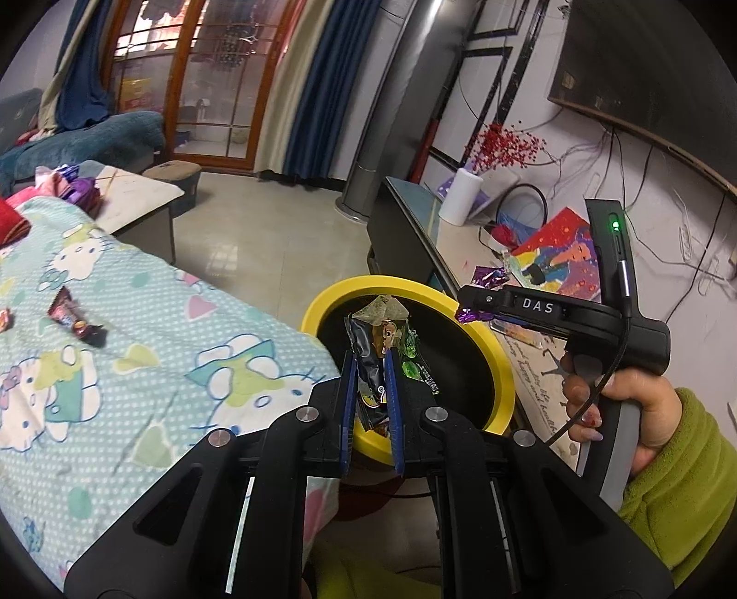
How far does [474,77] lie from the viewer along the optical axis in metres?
1.191

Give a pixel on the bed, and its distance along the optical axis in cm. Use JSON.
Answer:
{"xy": [138, 369], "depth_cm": 13.9}

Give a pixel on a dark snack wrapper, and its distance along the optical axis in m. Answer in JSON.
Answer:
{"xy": [368, 355], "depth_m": 0.113}

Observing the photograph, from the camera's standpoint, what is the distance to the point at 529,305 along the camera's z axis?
0.157m

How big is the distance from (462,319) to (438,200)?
0.996 metres

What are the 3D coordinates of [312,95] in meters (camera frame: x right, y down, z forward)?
(-0.344, -1.242, 1.435)

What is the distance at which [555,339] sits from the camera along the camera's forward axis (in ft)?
1.923

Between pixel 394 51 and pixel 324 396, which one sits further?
pixel 394 51

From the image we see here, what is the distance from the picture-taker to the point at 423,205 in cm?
100.7

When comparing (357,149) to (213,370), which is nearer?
(213,370)

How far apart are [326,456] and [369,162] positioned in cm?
172.8

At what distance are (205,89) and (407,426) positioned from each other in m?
2.476

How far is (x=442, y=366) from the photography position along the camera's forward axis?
1.392 feet

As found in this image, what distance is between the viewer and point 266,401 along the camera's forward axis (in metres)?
0.158

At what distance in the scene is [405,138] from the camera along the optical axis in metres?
1.512

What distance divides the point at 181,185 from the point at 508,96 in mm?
1637

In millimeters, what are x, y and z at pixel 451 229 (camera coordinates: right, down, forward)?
(279, -216, 906)

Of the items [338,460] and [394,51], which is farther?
[394,51]

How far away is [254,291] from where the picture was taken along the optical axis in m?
1.026
